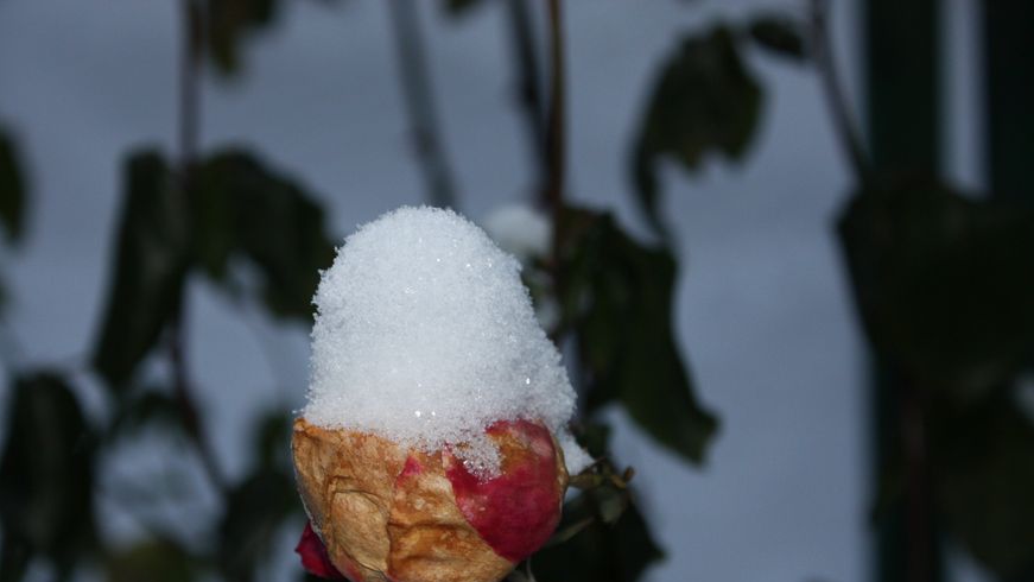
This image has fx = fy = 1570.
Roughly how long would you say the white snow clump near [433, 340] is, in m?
0.042
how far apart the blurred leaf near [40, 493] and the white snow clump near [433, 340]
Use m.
0.156
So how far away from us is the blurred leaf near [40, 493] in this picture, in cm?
33.1
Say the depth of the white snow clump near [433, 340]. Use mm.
202
